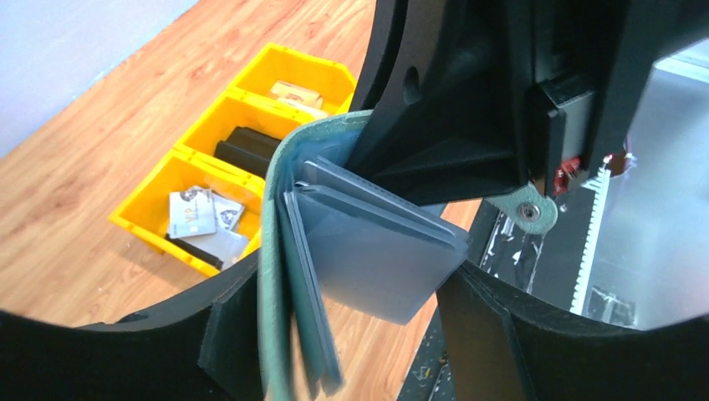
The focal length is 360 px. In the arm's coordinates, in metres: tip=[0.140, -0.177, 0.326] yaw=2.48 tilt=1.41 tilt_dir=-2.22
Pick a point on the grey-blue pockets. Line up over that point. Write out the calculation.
Grey-blue pockets: pixel (376, 251)
Where the gripper would land: (359, 249)
Error right in the picture ≈ 0.006 m
Error up in the picture ≈ -0.016 m
Picture right, in the arm's axes = (cos(yaw), sin(yaw)) = (cos(2.48), sin(2.48)) = (-0.789, 0.614)
Picture up, in the arm's axes = (-sin(yaw), cos(yaw)) = (-0.614, -0.789)
Move = error right × picture right + error up × picture up = 0.006 × (-0.789, 0.614) + (-0.016) × (-0.614, -0.789) = (0.005, 0.016) m
Target = tip + move = (0.140, -0.177) + (0.005, 0.016) = (0.145, -0.161) m
Length of the move = √(0.005² + 0.016²) = 0.017 m
Lined up to begin with (within 0.02 m)? 0.017 < 0.02, so yes
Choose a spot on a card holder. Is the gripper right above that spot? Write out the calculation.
Card holder: pixel (281, 251)
Where the gripper would land: (359, 249)
Error right in the picture ≈ -0.020 m
Error up in the picture ≈ -0.021 m
Picture right, in the arm's axes = (cos(yaw), sin(yaw)) = (cos(2.48), sin(2.48)) = (-0.789, 0.614)
Picture up, in the arm's axes = (-sin(yaw), cos(yaw)) = (-0.614, -0.789)
Move = error right × picture right + error up × picture up = -0.020 × (-0.789, 0.614) + (-0.021) × (-0.614, -0.789) = (0.029, 0.004) m
Target = tip + move = (0.140, -0.177) + (0.029, 0.004) = (0.169, -0.173) m
Length of the move = √(0.029² + 0.004²) = 0.029 m
Lined up (within 0.02 m)? 0.029 ≥ 0.02, so no
